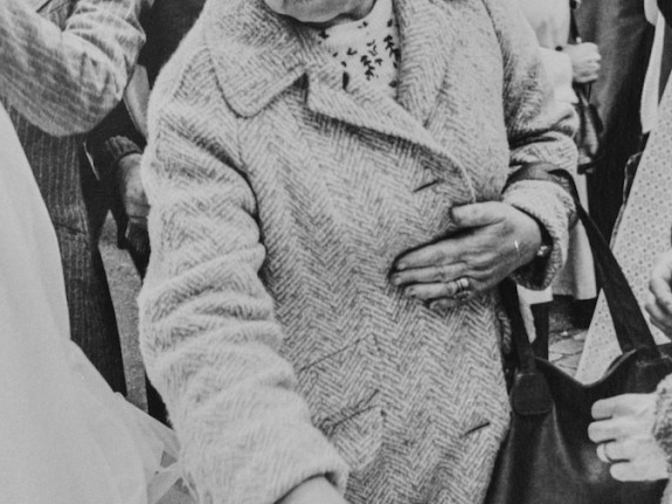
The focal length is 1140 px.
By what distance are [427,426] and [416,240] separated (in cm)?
28

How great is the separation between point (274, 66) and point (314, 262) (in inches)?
11.1

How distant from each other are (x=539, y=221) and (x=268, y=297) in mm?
401

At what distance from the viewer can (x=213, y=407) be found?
5.19ft

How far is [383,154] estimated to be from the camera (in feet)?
5.19

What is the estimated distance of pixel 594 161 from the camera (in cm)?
166

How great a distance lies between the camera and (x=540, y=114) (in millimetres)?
1641

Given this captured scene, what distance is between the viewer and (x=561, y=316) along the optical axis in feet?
5.60

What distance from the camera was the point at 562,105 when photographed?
1.64 meters

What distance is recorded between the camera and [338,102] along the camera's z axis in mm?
1563

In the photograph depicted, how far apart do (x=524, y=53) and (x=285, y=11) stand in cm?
35

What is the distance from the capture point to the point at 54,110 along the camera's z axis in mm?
1752

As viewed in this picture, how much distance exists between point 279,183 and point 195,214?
0.13 meters

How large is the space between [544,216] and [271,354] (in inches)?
17.0

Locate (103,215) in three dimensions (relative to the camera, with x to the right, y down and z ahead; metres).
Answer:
(-0.36, -0.06, 1.77)

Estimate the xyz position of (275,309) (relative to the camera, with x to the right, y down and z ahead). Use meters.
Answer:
(-0.09, 0.08, 1.63)

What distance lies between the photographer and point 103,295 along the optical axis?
5.89 feet

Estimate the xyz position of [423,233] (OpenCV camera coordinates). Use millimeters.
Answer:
(124, -27, 1610)
